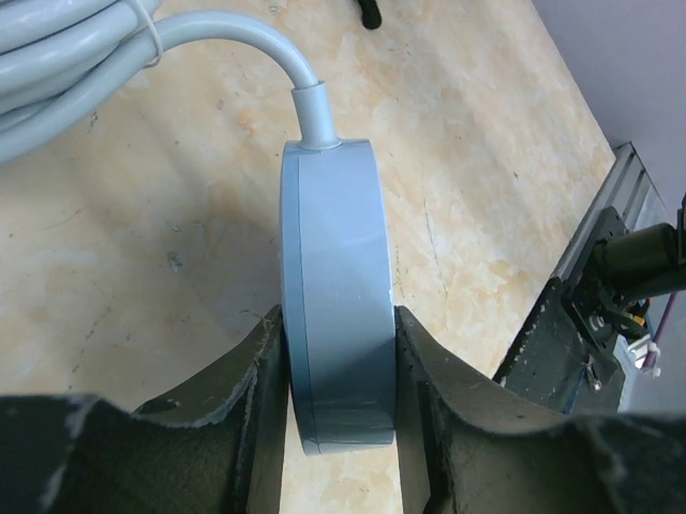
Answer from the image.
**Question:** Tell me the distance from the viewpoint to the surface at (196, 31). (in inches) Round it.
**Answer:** about 5in

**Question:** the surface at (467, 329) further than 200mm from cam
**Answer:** yes

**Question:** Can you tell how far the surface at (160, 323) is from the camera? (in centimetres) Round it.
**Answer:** about 18cm

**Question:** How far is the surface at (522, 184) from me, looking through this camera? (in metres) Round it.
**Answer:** about 0.41m

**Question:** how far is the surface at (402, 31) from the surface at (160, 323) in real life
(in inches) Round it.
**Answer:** about 12in

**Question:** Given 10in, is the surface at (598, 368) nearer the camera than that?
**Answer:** no

